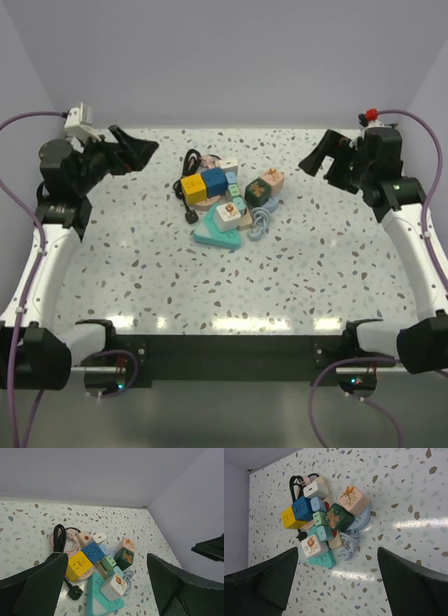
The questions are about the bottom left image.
Would the small green adapter at column 109, row 561 go between two walls 100 mm apart? Return a boolean.
Answer: true
Please give distance of the socket at column 84, row 539 from the yellow cube at column 78, row 566.
Answer: 152 mm
What's the camera depth reading for the small green adapter at column 109, row 561?
Answer: 462 mm
Camera distance of the white charger at column 100, row 537?
Answer: 482 mm
